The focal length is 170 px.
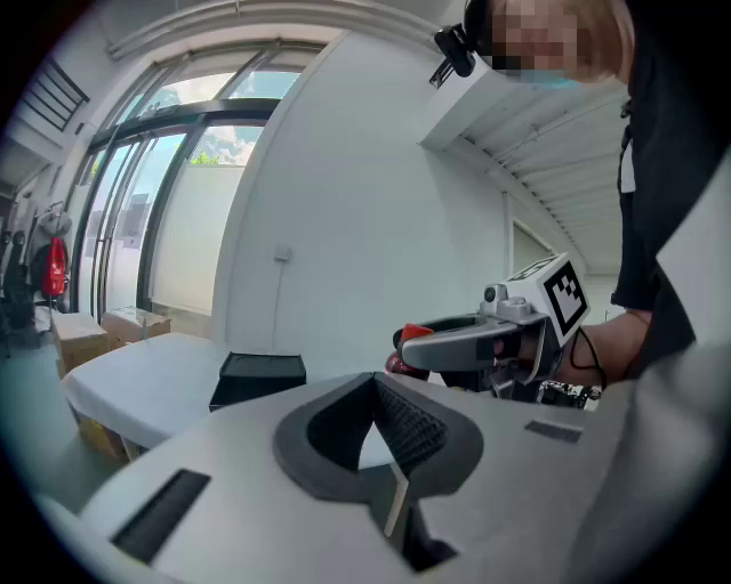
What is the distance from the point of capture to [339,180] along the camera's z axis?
1.009m

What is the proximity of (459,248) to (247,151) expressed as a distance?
81.40 inches

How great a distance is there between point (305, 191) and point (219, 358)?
999 mm

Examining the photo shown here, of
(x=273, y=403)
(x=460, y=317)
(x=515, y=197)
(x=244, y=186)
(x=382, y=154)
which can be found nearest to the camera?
(x=273, y=403)

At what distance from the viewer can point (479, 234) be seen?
1368mm

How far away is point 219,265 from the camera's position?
79.5cm

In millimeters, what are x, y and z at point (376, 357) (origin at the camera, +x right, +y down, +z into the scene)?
(59, 448, 1080)

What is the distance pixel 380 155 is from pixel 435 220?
644 millimetres

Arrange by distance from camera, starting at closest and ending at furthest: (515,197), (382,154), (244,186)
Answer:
(244,186)
(382,154)
(515,197)

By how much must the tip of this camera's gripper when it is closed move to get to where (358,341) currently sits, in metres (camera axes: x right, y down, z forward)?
(-0.065, 0.275, 0.937)

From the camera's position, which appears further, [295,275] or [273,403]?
[295,275]

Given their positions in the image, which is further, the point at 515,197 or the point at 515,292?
the point at 515,197

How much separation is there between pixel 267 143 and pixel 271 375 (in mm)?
1354

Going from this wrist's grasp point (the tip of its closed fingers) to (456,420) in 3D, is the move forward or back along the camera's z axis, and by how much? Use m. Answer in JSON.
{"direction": "back", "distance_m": 0.060}

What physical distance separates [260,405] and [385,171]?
1391 millimetres

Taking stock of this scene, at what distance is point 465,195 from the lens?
1329 millimetres

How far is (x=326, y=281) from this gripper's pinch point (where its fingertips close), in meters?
0.922

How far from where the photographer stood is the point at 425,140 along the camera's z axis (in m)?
1.161

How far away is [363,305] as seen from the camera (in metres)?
1.058

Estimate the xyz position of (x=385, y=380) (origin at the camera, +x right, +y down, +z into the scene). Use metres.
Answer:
(0.011, 0.056, 0.097)

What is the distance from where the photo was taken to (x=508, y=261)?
1475 mm

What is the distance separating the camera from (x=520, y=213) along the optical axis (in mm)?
1611

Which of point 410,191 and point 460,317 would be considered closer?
point 460,317

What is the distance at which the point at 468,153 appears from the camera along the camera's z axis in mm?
1242

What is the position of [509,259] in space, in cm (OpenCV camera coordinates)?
(147.2, -30.8, 147.1)

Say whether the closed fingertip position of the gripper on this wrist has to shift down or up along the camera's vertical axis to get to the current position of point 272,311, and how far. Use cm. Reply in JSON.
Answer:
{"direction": "down", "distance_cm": 7.6}

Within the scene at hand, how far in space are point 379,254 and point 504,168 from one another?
1.863 metres
